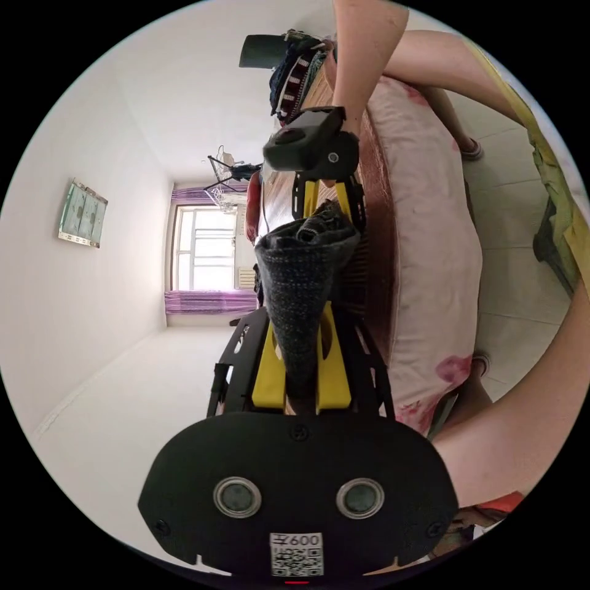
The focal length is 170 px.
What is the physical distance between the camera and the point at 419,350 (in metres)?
0.301

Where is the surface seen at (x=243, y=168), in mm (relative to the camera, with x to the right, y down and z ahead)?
(-1273, -3118, 3309)

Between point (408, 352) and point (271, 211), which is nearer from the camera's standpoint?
point (408, 352)

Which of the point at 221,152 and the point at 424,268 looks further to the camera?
the point at 221,152

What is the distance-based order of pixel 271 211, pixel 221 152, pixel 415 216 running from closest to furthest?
pixel 415 216
pixel 271 211
pixel 221 152

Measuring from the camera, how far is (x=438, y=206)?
0.257 meters

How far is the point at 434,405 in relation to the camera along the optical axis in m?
0.351

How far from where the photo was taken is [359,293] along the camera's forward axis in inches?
16.70

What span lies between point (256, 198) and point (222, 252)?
4430 mm

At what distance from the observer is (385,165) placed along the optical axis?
0.295m

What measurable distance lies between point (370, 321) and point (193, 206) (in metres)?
7.238

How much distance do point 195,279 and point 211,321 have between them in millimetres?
1620

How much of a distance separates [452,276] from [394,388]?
27.4cm

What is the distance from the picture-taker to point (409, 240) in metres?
0.298

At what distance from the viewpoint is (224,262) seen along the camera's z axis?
19.484 ft

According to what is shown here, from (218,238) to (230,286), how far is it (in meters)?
1.833

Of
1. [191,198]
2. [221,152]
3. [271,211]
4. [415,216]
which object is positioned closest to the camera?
[415,216]

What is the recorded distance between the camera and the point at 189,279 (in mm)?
5566

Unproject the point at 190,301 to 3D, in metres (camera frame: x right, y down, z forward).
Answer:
(-3.749, 0.033, 5.404)

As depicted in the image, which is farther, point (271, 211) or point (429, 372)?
point (271, 211)

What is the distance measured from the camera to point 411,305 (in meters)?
0.308

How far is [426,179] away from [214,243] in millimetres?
6717

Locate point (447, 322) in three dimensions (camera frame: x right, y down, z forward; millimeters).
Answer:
(309, 45, 277)
